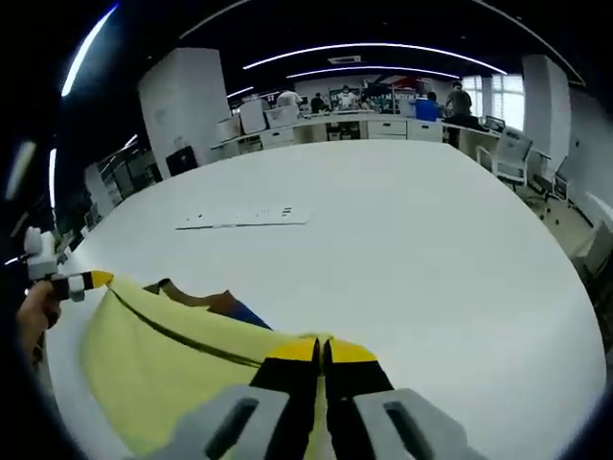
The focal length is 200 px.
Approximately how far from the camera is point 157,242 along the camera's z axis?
0.325 m

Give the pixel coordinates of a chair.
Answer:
[512, 153]

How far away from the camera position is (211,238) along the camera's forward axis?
296mm

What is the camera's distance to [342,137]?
4071 mm

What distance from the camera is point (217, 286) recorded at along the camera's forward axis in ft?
0.686

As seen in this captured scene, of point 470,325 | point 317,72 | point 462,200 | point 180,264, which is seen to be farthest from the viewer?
point 317,72

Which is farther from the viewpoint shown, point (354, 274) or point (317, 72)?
point (317, 72)

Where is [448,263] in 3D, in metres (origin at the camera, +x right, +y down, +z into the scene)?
(0.141, 0.019, 0.184)

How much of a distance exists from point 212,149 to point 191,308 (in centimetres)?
287.1

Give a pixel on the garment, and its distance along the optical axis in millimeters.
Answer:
(163, 364), 116 millimeters

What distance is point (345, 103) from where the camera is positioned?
4.580m

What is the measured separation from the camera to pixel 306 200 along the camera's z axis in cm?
33.9

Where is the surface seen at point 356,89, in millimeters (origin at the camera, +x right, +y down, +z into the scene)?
(1118, -4423, 4397)

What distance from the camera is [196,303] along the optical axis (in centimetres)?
18.6

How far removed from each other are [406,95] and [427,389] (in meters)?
6.100

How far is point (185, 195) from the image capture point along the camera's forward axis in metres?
0.537

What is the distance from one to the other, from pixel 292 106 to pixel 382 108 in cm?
378.1

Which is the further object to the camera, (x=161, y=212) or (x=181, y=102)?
(x=181, y=102)

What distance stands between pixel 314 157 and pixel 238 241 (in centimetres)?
41.1

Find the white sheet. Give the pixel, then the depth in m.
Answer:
(244, 218), 0.323 m
